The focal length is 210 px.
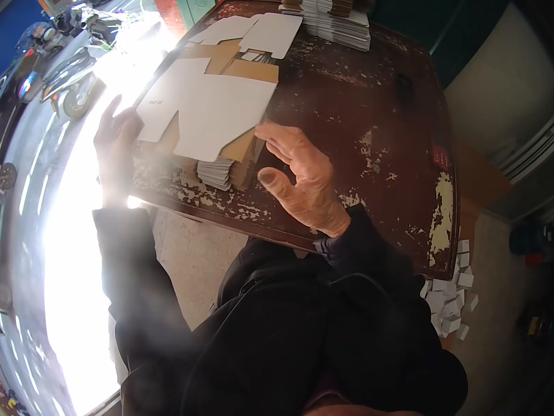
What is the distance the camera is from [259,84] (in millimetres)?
256

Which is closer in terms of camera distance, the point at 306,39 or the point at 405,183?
the point at 405,183

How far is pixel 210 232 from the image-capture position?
43.17 inches

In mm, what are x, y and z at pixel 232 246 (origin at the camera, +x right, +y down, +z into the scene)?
(-225, 200, 1071)

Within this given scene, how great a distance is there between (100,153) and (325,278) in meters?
0.429

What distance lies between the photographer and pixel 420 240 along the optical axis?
38.6cm

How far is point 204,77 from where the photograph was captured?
0.260 metres

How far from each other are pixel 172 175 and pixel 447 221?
2.098ft

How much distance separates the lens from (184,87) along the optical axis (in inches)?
10.08

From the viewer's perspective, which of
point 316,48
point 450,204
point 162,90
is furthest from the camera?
point 316,48

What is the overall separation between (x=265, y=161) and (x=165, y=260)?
95.3cm

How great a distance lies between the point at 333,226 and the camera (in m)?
0.251

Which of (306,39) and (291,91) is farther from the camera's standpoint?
(306,39)

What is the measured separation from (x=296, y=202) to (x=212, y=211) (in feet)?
0.694

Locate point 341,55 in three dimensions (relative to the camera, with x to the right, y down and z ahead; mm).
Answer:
(199, -437, 485)

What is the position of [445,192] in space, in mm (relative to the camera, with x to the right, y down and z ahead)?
(424, -37, 410)

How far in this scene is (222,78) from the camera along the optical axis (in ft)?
0.849

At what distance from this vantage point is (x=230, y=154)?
0.222m

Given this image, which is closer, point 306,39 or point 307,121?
point 307,121

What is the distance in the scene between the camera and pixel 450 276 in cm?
35.6

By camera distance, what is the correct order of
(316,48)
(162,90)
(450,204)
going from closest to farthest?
(162,90) → (450,204) → (316,48)

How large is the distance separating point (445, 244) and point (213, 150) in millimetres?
524

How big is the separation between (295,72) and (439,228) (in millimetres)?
513
